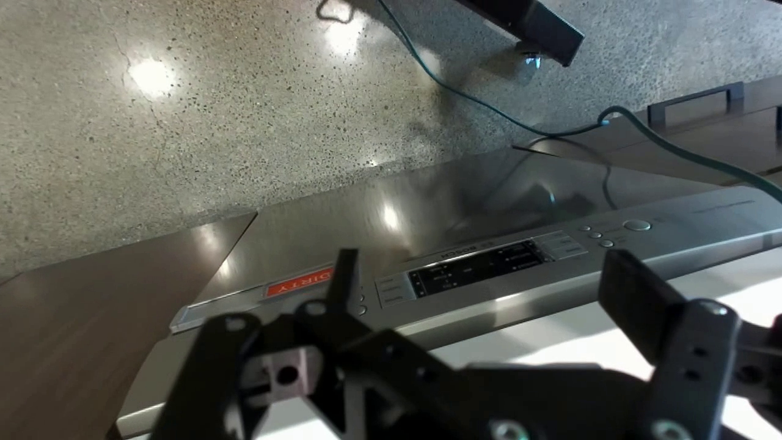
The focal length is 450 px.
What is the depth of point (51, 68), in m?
0.947
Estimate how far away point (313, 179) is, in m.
1.088
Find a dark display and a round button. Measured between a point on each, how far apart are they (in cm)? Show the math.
Dark display: at (460, 272), depth ≈ 38.5 cm
Round button: at (636, 225), depth ≈ 40.3 cm
Offset across the image ≈ 16.6 cm
Depth offset = 40.3 - 38.5 = 1.8 cm
Distance = √(offset across the image² + depth offset²) = √(16.6² + 1.8²) = 16.7 cm
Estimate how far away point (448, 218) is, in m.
0.583
